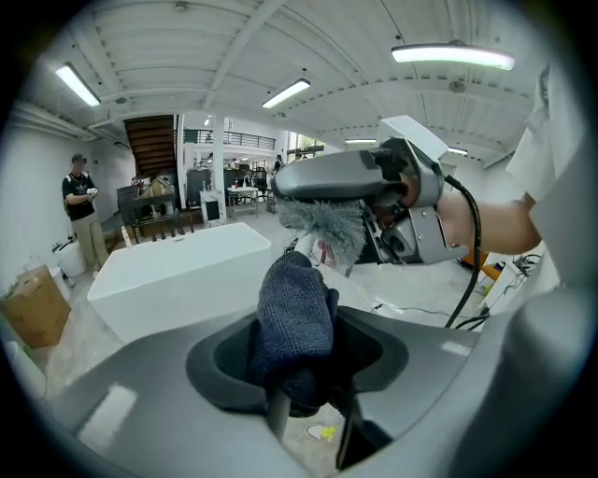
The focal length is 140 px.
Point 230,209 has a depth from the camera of 362 cm.
